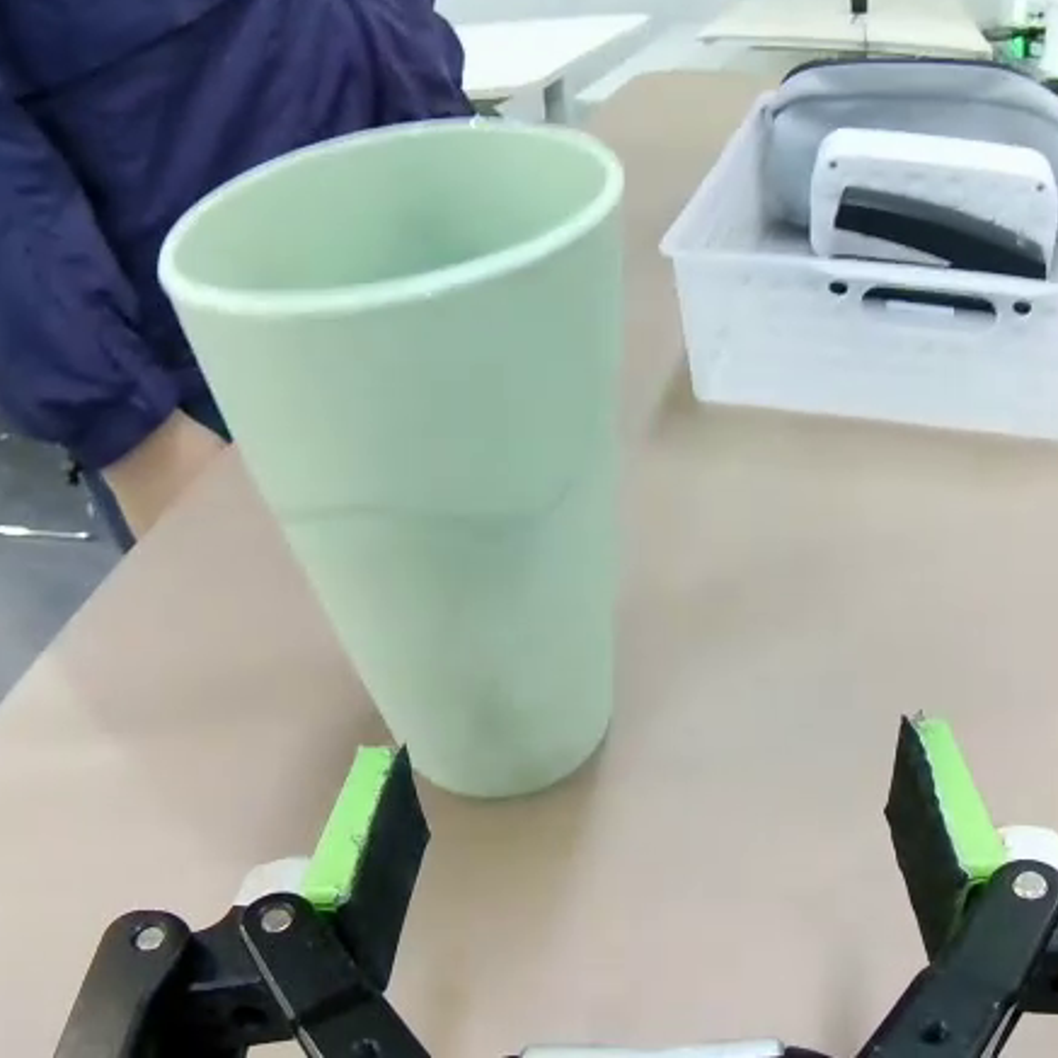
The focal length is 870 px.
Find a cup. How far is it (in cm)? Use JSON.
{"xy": [400, 296], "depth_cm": 11.6}
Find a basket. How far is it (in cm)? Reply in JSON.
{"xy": [1056, 357], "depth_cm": 29.1}
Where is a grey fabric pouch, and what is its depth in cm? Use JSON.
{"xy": [921, 95], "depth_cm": 43.3}
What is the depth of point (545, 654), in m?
0.190
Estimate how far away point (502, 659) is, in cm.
18.1
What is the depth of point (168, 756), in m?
0.248
